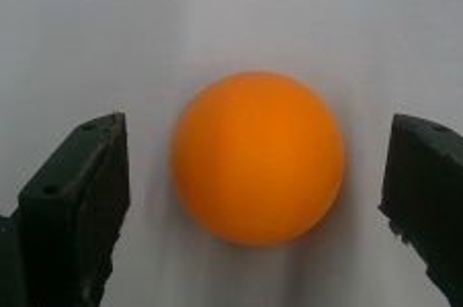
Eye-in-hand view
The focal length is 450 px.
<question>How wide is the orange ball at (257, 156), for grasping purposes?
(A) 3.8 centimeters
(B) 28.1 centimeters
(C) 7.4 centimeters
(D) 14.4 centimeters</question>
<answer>A</answer>
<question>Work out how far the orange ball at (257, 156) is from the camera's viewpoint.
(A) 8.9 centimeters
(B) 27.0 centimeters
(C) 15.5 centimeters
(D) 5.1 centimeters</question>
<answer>A</answer>
